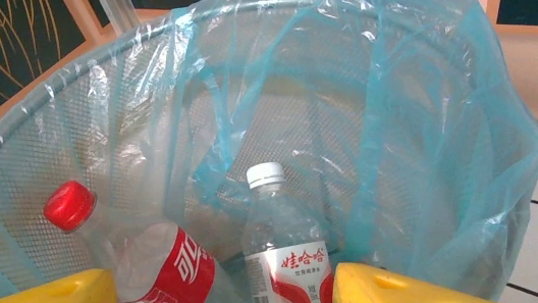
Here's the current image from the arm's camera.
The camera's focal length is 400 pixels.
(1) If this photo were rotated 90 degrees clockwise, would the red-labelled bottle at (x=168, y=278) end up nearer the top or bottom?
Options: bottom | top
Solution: top
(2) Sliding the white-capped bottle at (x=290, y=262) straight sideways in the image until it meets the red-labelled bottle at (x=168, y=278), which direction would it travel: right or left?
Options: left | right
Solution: left
